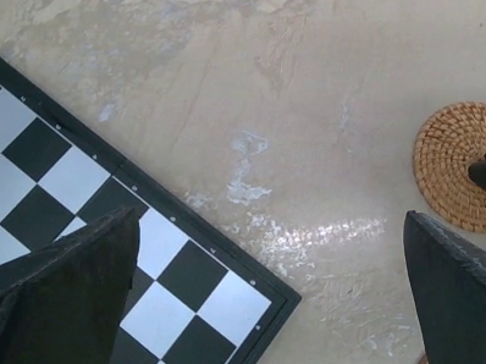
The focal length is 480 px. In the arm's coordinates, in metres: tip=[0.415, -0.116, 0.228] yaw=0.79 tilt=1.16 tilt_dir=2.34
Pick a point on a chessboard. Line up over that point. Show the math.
Chessboard: at (9, 176)
Spot straight below the gripper: (265, 265)
Gap right in the picture ≈ -0.180 m
Gap up in the picture ≈ 0.058 m
Picture right, in the arm's axes = (cos(yaw), sin(yaw)) = (cos(0.79), sin(0.79)) = (0.704, 0.710)
Picture up, in the arm's axes = (-sin(yaw), cos(yaw)) = (-0.710, 0.704)
Move = gap right · picture right + gap up · picture up = -0.180 · (0.704, 0.710) + 0.058 · (-0.710, 0.704) = (-0.168, -0.087) m
Target = tip + move = (0.415, -0.116) + (-0.168, -0.087) = (0.247, -0.203) m
Distance to move = √((-0.168)² + (-0.087)²) = 0.189 m
Lined up already (within 0.02 m)? 0.189 ≥ 0.02, so no
